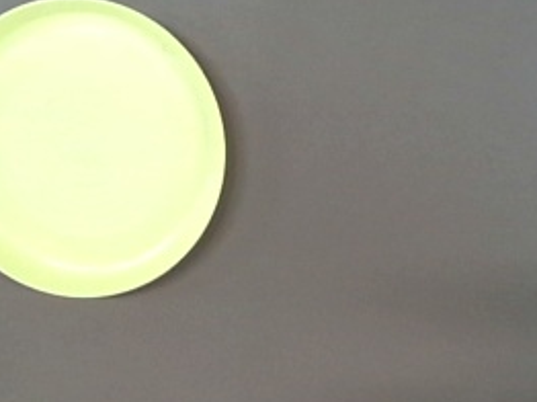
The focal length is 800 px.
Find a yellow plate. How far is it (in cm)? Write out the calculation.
Pixel: (78, 152)
Opposite edges: (12, 277), (143, 17)
Size in the image = sqrt((143 - 12)^2 + (277 - 17)^2) = 291 px
Real size ≈ 18.6 cm
Depth = focal length * real size / size in the image = 800 * 18.6 / 291 = 51.1 cm
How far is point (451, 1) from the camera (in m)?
0.472
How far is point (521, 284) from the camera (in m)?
0.507
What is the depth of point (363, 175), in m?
0.499
